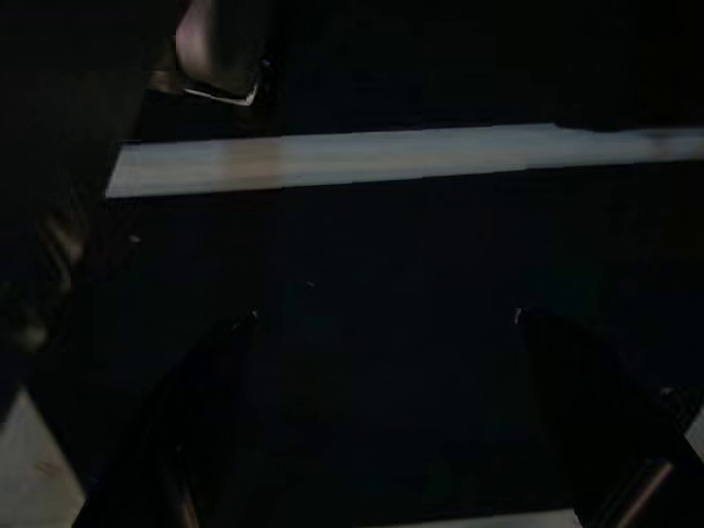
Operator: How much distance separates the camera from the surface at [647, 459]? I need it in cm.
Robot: I'd estimate 6.5 centimeters.
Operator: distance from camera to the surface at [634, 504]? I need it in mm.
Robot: 66 millimeters from the camera.
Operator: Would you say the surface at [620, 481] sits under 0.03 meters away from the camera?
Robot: No.
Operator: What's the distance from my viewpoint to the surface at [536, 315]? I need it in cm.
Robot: I'd estimate 10.5 centimeters.
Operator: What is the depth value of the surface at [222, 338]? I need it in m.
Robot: About 0.095 meters.
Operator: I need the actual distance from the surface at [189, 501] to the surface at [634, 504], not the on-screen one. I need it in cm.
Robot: It comes to 6.8 centimeters.
